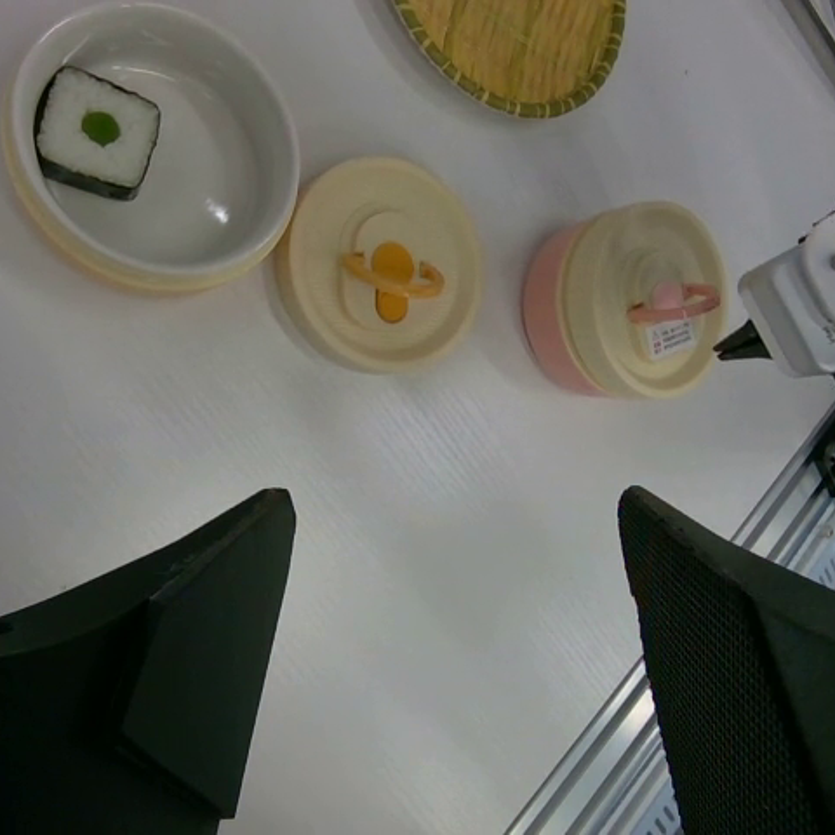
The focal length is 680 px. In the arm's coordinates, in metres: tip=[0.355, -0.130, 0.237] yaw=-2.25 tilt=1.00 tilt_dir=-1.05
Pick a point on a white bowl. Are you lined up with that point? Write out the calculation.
White bowl: at (246, 192)
Where the gripper would land if lowered vertically: (241, 470)
Offset right in the image ≈ -0.004 m
Offset up in the image ≈ 0.133 m
Image right, in the arm's axes = (cos(yaw), sin(yaw)) = (cos(-2.25), sin(-2.25)) = (-0.628, -0.778)
Image up, in the arm's axes = (-sin(yaw), cos(yaw)) = (0.778, -0.628)
Move = offset right × image right + offset up × image up = -0.004 × (-0.628, -0.778) + 0.133 × (0.778, -0.628) = (0.106, -0.080) m
Goal = tip + move = (0.355, -0.130) + (0.106, -0.080) = (0.461, -0.210) m
Distance to move = √(0.106² + (-0.080)²) = 0.133 m
Lined up (within 0.02 m)? 0.133 ≥ 0.02, so no
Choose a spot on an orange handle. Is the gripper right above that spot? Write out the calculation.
Orange handle: at (430, 289)
Where the gripper would land if lowered vertically: (241, 470)
Offset right in the image ≈ 0.087 m
Offset up in the image ≈ 0.092 m
Image right, in the arm's axes = (cos(yaw), sin(yaw)) = (cos(-2.25), sin(-2.25)) = (-0.628, -0.778)
Image up, in the arm's axes = (-sin(yaw), cos(yaw)) = (0.778, -0.628)
Move = offset right × image right + offset up × image up = 0.087 × (-0.628, -0.778) + 0.092 × (0.778, -0.628) = (0.017, -0.125) m
Goal = tip + move = (0.355, -0.130) + (0.017, -0.125) = (0.372, -0.255) m
Distance to move = √(0.017² + (-0.125)²) = 0.126 m
Lined up (within 0.02 m)? 0.126 ≥ 0.02, so no
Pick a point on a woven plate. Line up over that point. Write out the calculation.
Woven plate: at (515, 44)
Where the gripper would land if lowered vertically: (241, 470)
Offset right in the image ≈ 0.157 m
Offset up in the image ≈ 0.256 m
Image right, in the arm's axes = (cos(yaw), sin(yaw)) = (cos(-2.25), sin(-2.25)) = (-0.628, -0.778)
Image up, in the arm's axes = (-sin(yaw), cos(yaw)) = (0.778, -0.628)
Move = offset right × image right + offset up × image up = 0.157 × (-0.628, -0.778) + 0.256 × (0.778, -0.628) = (0.101, -0.283) m
Goal = tip + move = (0.355, -0.130) + (0.101, -0.283) = (0.456, -0.413) m
Distance to move = √(0.101² + (-0.283)²) = 0.300 m
Lined up already (within 0.02 m)? 0.300 ≥ 0.02, so no
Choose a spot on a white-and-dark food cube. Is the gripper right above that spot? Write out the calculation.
White-and-dark food cube: at (98, 129)
Where the gripper would land if lowered vertically: (241, 470)
Offset right in the image ≈ -0.069 m
Offset up in the image ≈ 0.142 m
Image right, in the arm's axes = (cos(yaw), sin(yaw)) = (cos(-2.25), sin(-2.25)) = (-0.628, -0.778)
Image up, in the arm's axes = (-sin(yaw), cos(yaw)) = (0.778, -0.628)
Move = offset right × image right + offset up × image up = -0.069 × (-0.628, -0.778) + 0.142 × (0.778, -0.628) = (0.154, -0.035) m
Goal = tip + move = (0.355, -0.130) + (0.154, -0.035) = (0.509, -0.165) m
Distance to move = √(0.154² + (-0.035)²) = 0.158 m
Lined up (within 0.02 m)? 0.158 ≥ 0.02, so no
